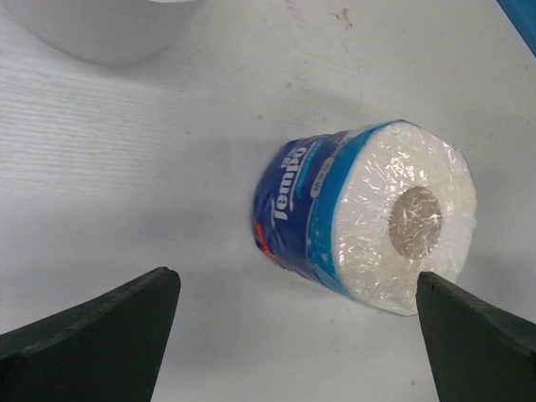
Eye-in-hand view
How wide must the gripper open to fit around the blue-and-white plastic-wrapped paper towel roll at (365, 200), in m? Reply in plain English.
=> The blue-and-white plastic-wrapped paper towel roll at (365, 200) is approximately 0.098 meters in width.
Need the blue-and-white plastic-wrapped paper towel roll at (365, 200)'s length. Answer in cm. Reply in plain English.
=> The longest side of the blue-and-white plastic-wrapped paper towel roll at (365, 200) is approximately 14.0 centimeters.
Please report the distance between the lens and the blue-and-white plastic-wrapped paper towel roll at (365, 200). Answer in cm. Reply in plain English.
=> The camera is separated from the blue-and-white plastic-wrapped paper towel roll at (365, 200) by 20.8 centimeters.
